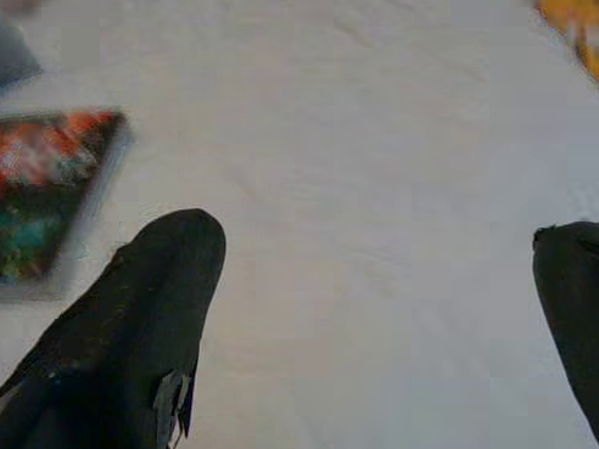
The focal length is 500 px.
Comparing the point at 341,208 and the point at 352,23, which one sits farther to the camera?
the point at 352,23

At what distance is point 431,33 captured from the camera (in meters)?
0.620

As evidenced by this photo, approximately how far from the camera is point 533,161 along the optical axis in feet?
1.364

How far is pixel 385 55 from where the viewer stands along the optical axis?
574 millimetres

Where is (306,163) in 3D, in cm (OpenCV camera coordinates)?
(0.6, -5.1, 41.5)

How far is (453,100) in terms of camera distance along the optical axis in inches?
19.51

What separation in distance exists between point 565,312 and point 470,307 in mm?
231

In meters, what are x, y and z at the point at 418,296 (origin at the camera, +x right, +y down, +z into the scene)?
(0.076, 0.046, 0.313)

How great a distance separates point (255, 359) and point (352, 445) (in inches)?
2.77

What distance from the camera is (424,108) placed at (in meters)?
0.482

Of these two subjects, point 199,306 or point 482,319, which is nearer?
point 199,306

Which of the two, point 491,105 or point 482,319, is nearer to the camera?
point 482,319

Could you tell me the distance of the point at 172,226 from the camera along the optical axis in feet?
0.302

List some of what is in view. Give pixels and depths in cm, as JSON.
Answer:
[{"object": "book", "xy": [23, 196], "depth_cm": 37.1}]

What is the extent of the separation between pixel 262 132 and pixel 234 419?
0.261m

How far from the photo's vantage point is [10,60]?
0.533 m

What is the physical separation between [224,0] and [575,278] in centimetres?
72.6

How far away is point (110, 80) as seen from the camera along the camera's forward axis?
51.7cm
